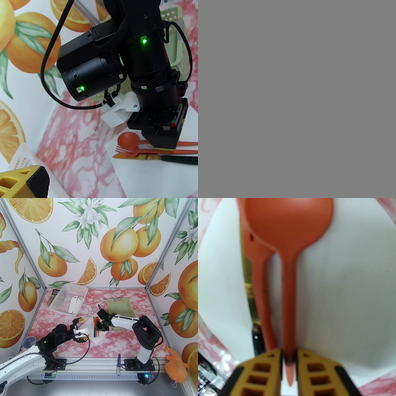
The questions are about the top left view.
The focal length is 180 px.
1. Side offset from my fingertips to the napkin at (163, 186)?
7.8 cm to the right.
2. What forward advance puts the fingertips level with the matching fork at (126, 152)?
About 18.4 cm.
3. can u tell if the matching fork at (126, 152) is left or right of gripper
Right.
4. Say whether the arm needs to shift left or right to align with the knife at (183, 159).
Right.
5. Seen from my wrist camera, is the napkin at (163, 186) above or below my line, and how far?
17.8 cm down.
6. Suppose you drive the end effector forward by 6.2 cm. Would you still come up short of the napkin at (163, 186)?
Yes.
7. How far is the knife at (183, 159) in front of your fingers, counting only the gripper's forward direction?
About 11.4 cm.
